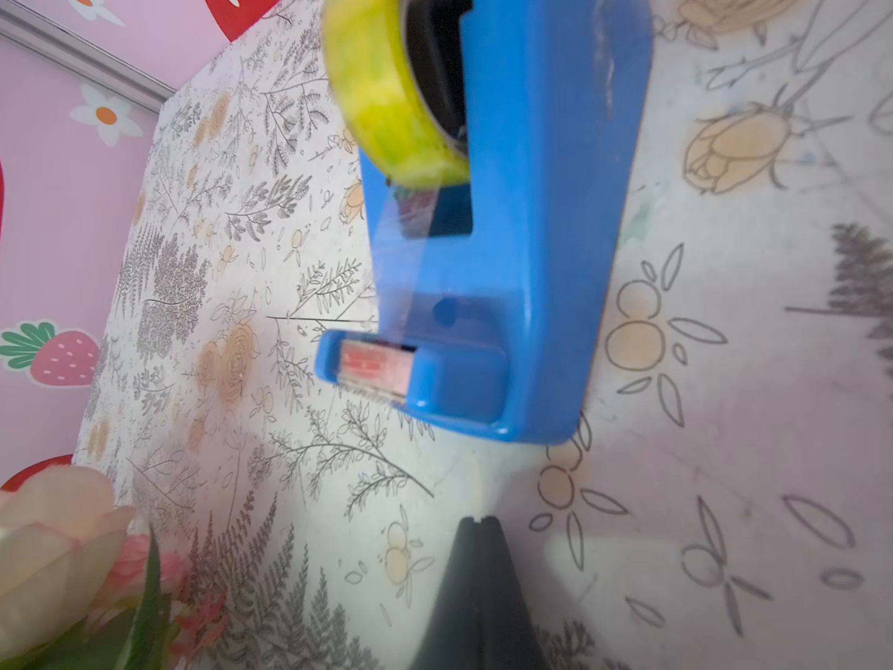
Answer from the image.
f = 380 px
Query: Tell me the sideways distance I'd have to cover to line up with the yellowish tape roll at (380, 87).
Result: 18 millimeters to the left
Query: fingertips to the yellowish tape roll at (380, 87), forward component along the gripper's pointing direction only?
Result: 12 millimeters
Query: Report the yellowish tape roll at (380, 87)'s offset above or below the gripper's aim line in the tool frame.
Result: 94 millimeters up
